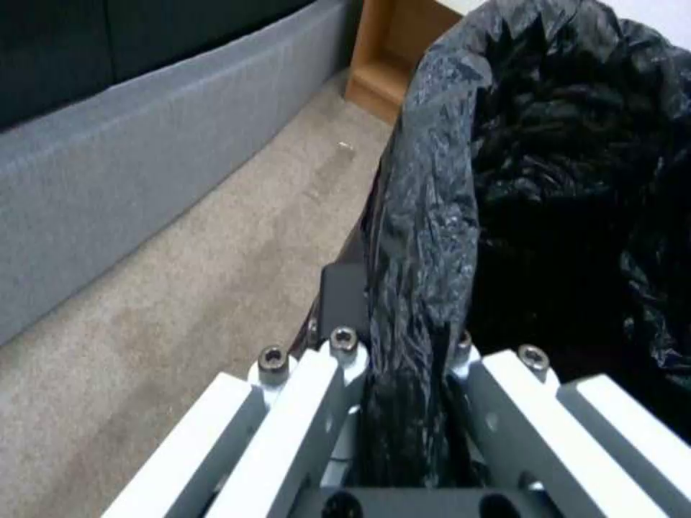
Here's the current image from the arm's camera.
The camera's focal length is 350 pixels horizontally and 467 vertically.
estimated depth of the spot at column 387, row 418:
9 cm
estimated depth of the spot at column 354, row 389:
10 cm
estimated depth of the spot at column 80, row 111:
40 cm
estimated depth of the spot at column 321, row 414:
8 cm
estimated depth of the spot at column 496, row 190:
19 cm
